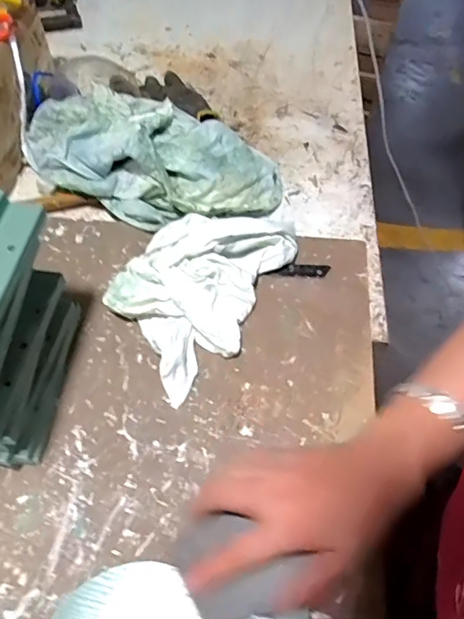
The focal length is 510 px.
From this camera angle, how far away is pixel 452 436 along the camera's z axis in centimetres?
33.4

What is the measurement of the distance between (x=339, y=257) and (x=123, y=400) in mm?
266

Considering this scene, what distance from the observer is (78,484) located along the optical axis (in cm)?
40.6

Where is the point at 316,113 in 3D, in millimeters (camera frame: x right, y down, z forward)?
(118, -275, 709)

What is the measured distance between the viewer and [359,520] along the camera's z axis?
1.086ft

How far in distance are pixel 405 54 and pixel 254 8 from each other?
5.632ft

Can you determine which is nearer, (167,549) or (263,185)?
(167,549)

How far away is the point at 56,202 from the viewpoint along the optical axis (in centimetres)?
58.0

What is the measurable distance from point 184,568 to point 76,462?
4.86 inches

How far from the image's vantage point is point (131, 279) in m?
0.471

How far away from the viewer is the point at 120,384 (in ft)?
1.493

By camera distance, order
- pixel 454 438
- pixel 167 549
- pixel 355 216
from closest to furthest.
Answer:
pixel 454 438 → pixel 167 549 → pixel 355 216

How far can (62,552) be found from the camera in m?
0.380

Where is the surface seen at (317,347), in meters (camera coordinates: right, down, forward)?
(0.081, 0.036, 0.481)

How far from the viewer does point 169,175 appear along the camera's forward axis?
54.4cm

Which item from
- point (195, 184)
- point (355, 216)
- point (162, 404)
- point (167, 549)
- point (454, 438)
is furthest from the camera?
point (355, 216)

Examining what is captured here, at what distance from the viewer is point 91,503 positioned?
398 millimetres

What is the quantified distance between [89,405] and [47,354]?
57mm

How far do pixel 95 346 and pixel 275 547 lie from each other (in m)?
0.245

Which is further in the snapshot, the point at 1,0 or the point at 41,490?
the point at 1,0

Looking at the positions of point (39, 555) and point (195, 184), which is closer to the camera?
point (39, 555)

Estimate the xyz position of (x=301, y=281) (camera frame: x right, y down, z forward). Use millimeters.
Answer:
(72, -29, 520)

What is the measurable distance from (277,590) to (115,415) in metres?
0.191
